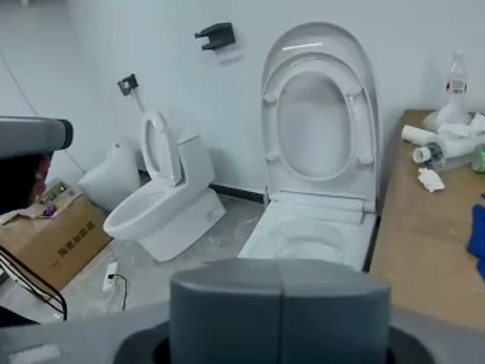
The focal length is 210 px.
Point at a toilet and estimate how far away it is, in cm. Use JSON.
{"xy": [319, 100], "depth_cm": 62.8}
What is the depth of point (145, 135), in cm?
123.0
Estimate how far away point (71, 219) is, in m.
1.301
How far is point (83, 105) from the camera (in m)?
2.121
